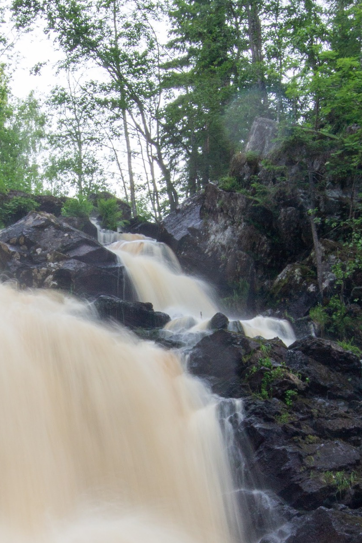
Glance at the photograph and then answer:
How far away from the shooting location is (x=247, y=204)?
1674 cm

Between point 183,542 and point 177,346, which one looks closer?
point 183,542

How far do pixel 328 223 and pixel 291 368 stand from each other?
6225 mm

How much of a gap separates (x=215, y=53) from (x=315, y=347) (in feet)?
45.2

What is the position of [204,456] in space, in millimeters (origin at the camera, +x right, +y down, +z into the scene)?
(284, 2189, 8627)

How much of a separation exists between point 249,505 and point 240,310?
7864 mm

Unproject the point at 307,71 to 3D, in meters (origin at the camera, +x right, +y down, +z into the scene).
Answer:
(2.38, -3.77, 15.40)

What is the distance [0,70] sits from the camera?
29.8 metres

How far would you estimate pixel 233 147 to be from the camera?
890 inches

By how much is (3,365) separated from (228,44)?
15785mm

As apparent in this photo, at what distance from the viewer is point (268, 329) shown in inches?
528

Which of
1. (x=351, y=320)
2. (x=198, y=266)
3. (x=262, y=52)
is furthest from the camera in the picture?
(x=262, y=52)

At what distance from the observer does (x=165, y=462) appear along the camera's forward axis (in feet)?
28.2

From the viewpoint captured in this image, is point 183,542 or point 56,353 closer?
point 183,542

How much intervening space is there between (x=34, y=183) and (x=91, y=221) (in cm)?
2028

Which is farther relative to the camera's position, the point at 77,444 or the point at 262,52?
the point at 262,52

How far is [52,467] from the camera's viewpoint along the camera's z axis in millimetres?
8304

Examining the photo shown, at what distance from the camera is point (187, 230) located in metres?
17.9

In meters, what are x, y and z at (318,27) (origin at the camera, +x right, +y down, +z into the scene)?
(2.56, -4.56, 15.38)

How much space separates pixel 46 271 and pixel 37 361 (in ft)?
14.5

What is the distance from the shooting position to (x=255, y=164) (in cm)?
1732

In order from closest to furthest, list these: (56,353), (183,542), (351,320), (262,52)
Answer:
1. (183,542)
2. (56,353)
3. (351,320)
4. (262,52)

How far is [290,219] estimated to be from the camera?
16226 mm
